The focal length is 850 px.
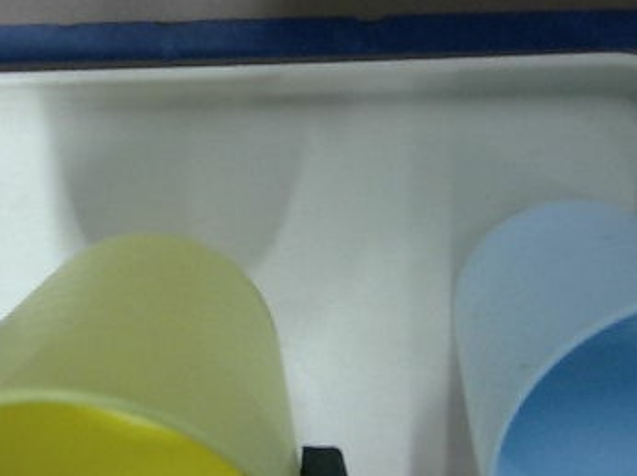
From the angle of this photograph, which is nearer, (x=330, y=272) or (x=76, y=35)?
(x=76, y=35)

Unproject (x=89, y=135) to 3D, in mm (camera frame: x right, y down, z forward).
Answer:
(-61, -27, 220)

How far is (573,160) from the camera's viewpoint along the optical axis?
0.229 m

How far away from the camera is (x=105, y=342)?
0.139 m

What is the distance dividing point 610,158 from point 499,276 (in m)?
0.051

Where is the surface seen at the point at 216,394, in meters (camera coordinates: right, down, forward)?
(-0.016, 0.025, 0.137)

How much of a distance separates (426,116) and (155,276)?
88 millimetres

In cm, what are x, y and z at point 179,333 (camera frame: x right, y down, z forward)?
(-2.5, 1.7, 15.1)

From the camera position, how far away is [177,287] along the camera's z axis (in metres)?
0.171

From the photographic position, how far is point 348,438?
0.819 feet

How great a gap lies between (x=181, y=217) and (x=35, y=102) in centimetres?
4.9

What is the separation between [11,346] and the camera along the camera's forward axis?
0.139 metres

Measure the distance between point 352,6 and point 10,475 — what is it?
0.451 feet

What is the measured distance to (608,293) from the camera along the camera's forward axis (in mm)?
160

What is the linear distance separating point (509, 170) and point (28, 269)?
0.133m

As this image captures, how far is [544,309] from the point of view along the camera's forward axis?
169 millimetres

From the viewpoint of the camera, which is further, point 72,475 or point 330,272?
point 330,272

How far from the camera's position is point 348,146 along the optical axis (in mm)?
224

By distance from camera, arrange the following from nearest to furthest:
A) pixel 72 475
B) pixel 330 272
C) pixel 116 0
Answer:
pixel 72 475, pixel 116 0, pixel 330 272

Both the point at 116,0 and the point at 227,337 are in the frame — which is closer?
the point at 227,337

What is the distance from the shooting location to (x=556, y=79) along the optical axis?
22.0cm

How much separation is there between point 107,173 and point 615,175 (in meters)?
0.133

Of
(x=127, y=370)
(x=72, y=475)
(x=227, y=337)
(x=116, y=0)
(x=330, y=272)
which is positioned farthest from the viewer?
(x=330, y=272)
